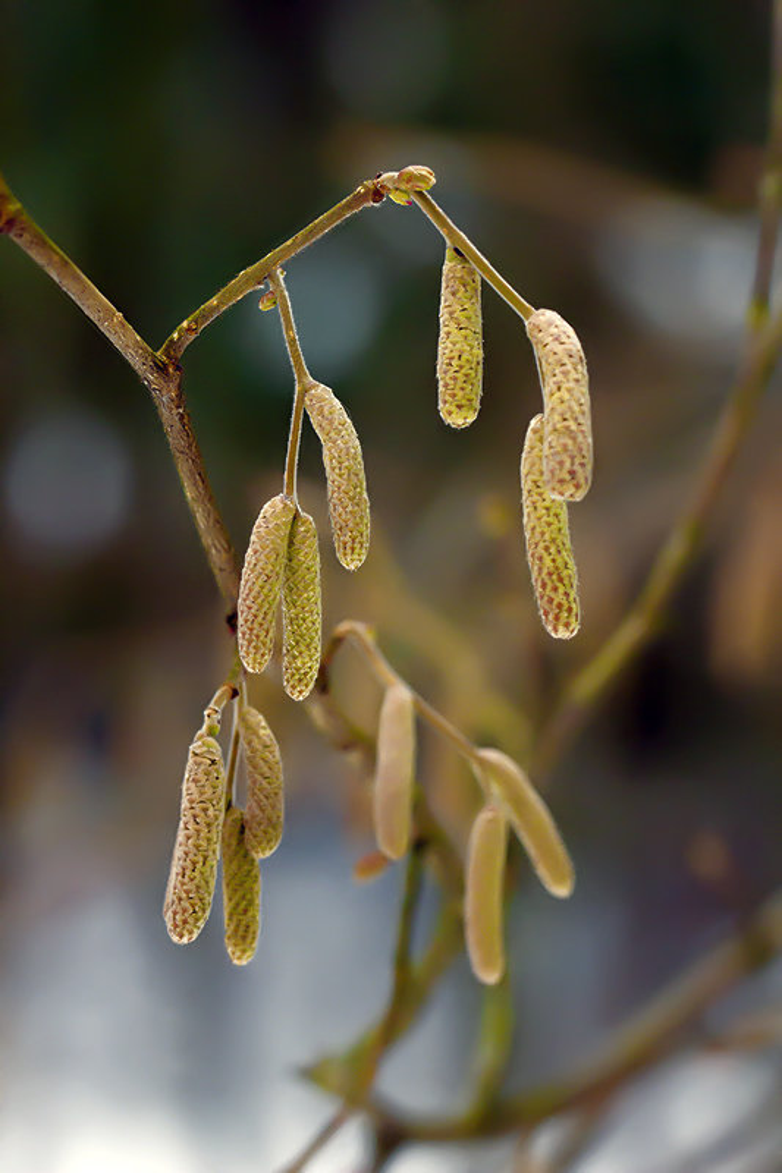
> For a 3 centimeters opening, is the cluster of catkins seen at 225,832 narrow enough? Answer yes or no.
yes
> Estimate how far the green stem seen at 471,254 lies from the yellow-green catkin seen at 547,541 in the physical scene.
3.5 centimeters
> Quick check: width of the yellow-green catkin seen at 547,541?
0.5 centimeters
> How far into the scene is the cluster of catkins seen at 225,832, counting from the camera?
20.8 centimeters
